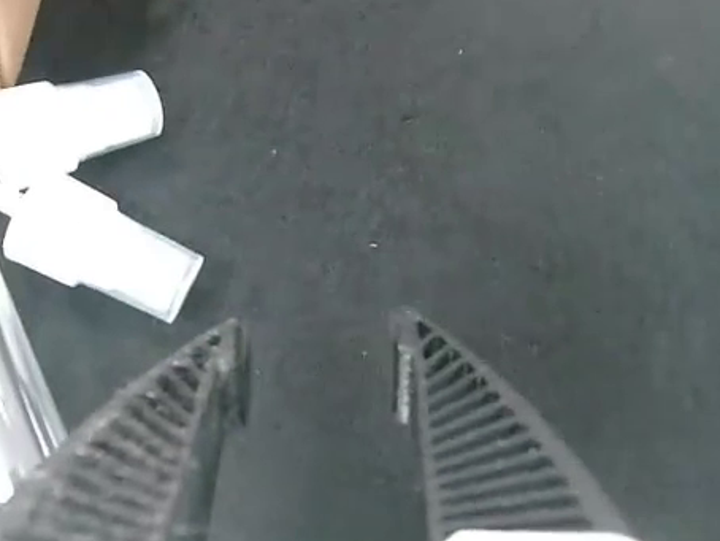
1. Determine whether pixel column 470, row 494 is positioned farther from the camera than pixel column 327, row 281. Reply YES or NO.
NO
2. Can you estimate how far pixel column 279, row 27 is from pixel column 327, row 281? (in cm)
~8.3 cm
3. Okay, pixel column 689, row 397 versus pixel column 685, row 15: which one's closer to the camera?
pixel column 689, row 397
